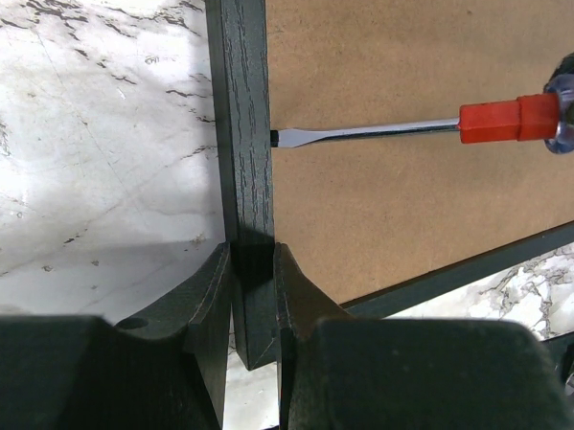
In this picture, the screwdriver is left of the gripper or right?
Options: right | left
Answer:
right
